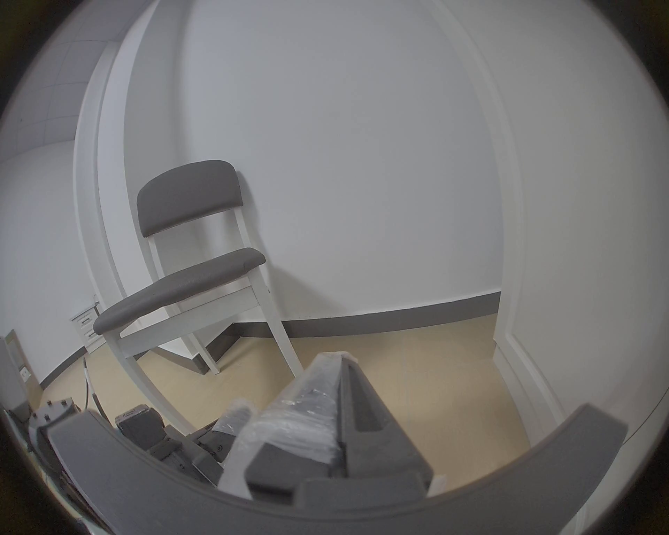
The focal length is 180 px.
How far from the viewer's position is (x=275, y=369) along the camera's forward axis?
1.978ft

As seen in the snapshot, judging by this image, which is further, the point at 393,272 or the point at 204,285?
the point at 393,272

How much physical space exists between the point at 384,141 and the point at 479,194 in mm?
335

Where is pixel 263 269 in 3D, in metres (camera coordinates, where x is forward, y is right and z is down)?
(0.695, -0.284, 0.003)

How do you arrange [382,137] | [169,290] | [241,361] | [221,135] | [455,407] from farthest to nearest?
[241,361]
[221,135]
[382,137]
[455,407]
[169,290]

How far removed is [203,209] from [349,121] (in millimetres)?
550

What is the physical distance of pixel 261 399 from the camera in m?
0.474

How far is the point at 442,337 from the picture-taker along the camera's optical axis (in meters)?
0.542

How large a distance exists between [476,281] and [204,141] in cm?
119.8

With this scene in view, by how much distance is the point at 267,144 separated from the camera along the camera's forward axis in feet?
1.705

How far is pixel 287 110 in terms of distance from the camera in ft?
1.521

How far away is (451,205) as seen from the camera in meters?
0.466

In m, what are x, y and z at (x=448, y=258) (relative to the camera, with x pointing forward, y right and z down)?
(0.523, 0.379, -0.033)

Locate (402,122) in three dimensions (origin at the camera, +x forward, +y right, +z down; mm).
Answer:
(415, 203, -431)

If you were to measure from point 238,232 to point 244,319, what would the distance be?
0.432 metres

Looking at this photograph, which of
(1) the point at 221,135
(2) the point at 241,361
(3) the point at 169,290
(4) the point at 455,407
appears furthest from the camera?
(2) the point at 241,361

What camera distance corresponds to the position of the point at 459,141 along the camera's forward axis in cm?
39.2

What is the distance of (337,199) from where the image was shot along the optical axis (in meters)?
0.540

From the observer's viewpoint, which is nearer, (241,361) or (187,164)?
(187,164)

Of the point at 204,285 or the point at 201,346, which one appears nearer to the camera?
the point at 204,285

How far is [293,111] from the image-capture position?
1.519 feet

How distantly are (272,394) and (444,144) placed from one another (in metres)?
0.942

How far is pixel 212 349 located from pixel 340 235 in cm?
76.1
